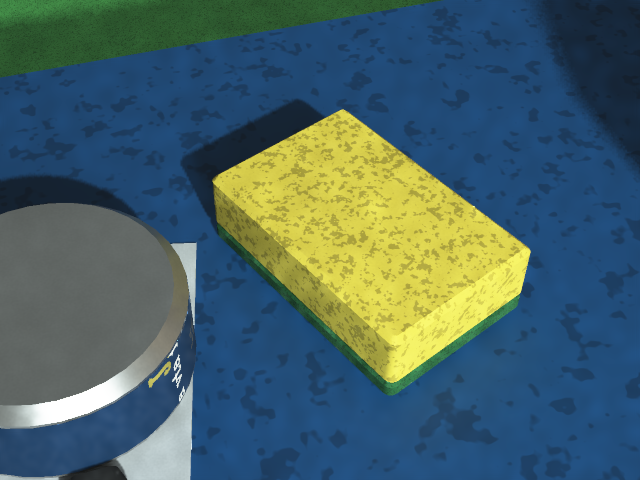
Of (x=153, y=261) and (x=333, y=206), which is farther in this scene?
(x=333, y=206)

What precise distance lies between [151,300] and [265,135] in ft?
0.41

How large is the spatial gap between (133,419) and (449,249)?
0.362 feet

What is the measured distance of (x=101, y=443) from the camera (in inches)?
10.88

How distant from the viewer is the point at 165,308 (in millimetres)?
284

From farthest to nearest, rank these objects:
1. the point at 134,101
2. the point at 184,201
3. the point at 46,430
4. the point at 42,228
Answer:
the point at 134,101 > the point at 184,201 > the point at 42,228 > the point at 46,430

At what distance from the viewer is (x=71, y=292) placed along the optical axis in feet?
0.94

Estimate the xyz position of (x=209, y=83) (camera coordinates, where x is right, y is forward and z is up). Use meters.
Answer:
(-0.047, 0.415, 0.066)

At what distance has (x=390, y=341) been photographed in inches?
11.33

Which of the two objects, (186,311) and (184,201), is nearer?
(186,311)

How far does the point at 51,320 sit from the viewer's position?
28.1 centimetres

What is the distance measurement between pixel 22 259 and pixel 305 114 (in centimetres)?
14.6

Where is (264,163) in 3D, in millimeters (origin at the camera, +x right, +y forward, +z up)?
(-19, 338, 26)

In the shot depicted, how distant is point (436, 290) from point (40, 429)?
0.12m

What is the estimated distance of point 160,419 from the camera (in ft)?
0.95

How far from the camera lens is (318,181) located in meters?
0.33

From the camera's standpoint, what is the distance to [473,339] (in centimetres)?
32.3
